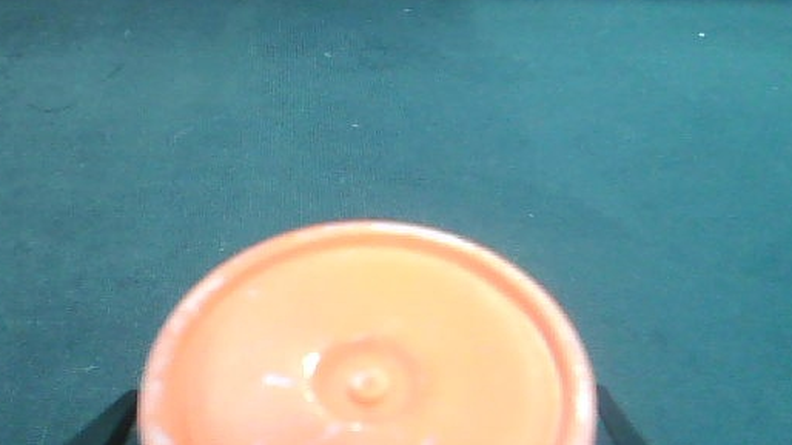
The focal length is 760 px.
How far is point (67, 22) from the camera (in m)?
0.75
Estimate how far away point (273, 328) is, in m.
0.09
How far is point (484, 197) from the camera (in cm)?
59.5
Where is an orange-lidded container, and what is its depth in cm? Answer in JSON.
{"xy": [365, 404], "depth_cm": 8.2}
